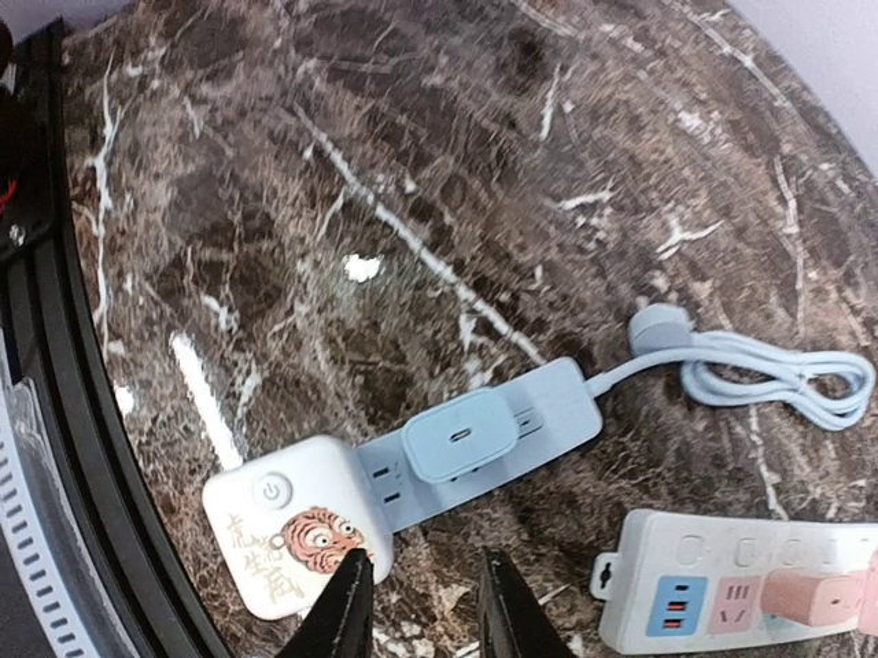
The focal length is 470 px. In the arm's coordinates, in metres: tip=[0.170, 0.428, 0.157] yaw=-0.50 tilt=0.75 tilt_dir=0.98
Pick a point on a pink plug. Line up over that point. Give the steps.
Pink plug: at (790, 599)
Going straight down, the gripper lands at: (409, 519)
Error right in the picture: about 0.203 m
Error up in the picture: about -0.067 m
Picture right, in the arm's axes = (cos(yaw), sin(yaw)) = (cos(-0.50), sin(-0.50)) = (0.878, -0.479)
Picture up, in the arm's axes = (-sin(yaw), cos(yaw)) = (0.479, 0.878)
Move = error right * picture right + error up * picture up = 0.203 * (0.878, -0.479) + (-0.067) * (0.479, 0.878) = (0.146, -0.156) m
New position = tip + move = (0.170, 0.428) + (0.146, -0.156) = (0.316, 0.272) m
Distance to move = sqrt(0.146^2 + (-0.156)^2) = 0.214 m
Already lined up (within 0.02 m)? 0.214 >= 0.02, so no
